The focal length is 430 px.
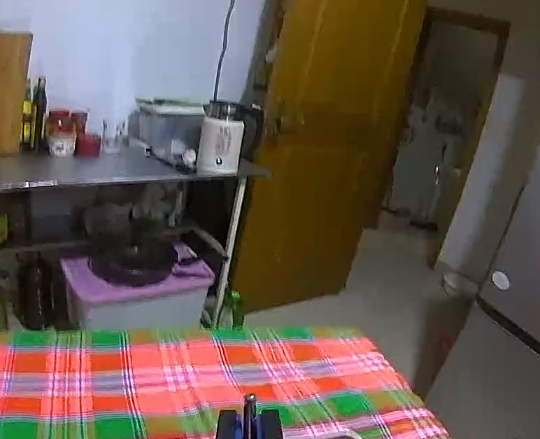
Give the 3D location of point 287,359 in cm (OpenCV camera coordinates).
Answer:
(2.7, 20.8, 62.0)

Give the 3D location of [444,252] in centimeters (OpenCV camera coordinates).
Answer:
(134.9, 20.9, 313.9)

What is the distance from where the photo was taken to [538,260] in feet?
3.487

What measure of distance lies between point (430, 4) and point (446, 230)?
1.847 metres

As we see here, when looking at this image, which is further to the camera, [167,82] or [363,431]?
[167,82]

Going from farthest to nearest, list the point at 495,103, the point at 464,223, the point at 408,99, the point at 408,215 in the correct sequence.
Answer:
the point at 408,215, the point at 408,99, the point at 464,223, the point at 495,103

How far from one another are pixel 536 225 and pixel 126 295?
1.302m

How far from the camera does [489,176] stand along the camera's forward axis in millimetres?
2808

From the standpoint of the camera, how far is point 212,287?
1.676 meters

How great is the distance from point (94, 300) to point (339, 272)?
142.4 cm

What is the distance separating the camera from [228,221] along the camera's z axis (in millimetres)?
1670

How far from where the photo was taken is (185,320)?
1.572 m

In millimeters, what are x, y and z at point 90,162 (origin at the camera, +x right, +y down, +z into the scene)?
(-588, -211, 1344)

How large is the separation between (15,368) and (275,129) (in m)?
1.358

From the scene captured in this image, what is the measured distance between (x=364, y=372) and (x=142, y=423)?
0.352 m

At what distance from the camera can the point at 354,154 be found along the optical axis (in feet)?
6.628

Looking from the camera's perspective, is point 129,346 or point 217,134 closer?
point 129,346

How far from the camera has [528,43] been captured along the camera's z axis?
2.444 metres

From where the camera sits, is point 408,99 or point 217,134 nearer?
point 217,134

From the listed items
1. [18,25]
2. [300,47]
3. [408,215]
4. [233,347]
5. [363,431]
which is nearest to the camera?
[363,431]

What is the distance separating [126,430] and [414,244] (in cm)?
347.7

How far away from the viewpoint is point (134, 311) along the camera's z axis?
140.9 centimetres

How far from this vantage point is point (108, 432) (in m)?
0.399
